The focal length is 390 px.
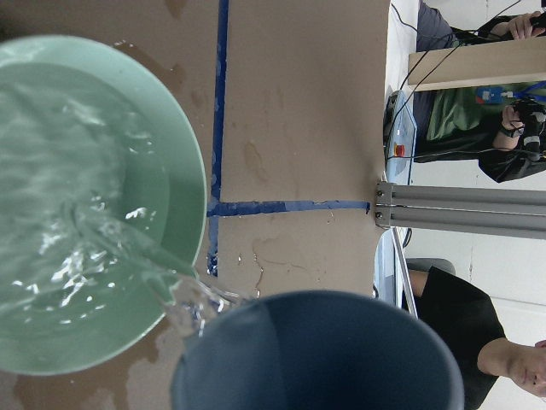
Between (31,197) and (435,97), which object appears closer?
(31,197)

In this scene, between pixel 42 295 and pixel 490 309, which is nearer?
pixel 42 295

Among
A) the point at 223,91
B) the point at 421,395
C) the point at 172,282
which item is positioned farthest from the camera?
the point at 223,91

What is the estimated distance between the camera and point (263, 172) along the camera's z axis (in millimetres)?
321

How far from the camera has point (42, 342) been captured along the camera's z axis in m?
0.145

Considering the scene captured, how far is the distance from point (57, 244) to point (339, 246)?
36.1 centimetres

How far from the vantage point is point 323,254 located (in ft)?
1.450

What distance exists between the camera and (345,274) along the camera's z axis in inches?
20.10

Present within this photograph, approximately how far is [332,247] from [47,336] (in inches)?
13.79

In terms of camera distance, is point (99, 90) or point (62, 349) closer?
point (62, 349)

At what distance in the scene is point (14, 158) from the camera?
0.150m

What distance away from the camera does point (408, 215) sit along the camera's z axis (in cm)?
57.0

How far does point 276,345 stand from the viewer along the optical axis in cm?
15.3

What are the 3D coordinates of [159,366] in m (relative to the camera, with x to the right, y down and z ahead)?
(-0.068, 0.097, 0.234)

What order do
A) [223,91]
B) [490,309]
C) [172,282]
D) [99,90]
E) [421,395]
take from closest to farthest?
[421,395] → [99,90] → [172,282] → [223,91] → [490,309]

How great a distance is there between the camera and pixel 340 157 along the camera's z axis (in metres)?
0.470

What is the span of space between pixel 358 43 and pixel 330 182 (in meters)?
0.192

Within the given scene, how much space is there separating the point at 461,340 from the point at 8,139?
1539 mm

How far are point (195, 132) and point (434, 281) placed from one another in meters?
1.407

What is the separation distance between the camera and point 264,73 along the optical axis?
315mm

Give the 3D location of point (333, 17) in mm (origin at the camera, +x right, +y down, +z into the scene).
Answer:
(65, -202, 429)

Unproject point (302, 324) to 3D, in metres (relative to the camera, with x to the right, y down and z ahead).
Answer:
(0.011, 0.048, 0.156)

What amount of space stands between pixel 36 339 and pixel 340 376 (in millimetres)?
118
